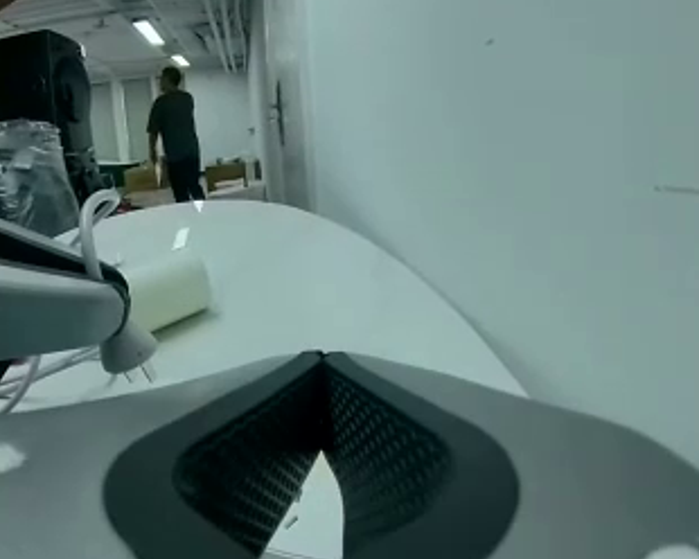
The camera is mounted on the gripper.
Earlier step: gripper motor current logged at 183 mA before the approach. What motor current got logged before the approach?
The logged gripper motor current was 183 mA.
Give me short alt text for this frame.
Gripper view over a curved white table
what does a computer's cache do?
It keeps frequently used data close at hand so it can be accessed faster.
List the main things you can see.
I can see a gripper, a white table, a plug on a cord, a pale block-like object, clear plastic, a large black object, a door, a wall and a standing person.
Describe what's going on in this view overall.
The camera looks out over a glossy white table with a curved edge, with a dark-padded gripper in the foreground and a white cord and plug at the left. A person in dark clothes stands in the background of a room with ceiling lights and exposed pipes. A plain pale wall fills the right side.
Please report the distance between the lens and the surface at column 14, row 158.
That's 983 millimeters.
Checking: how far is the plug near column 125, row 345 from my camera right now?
Estimated at 146 millimeters.
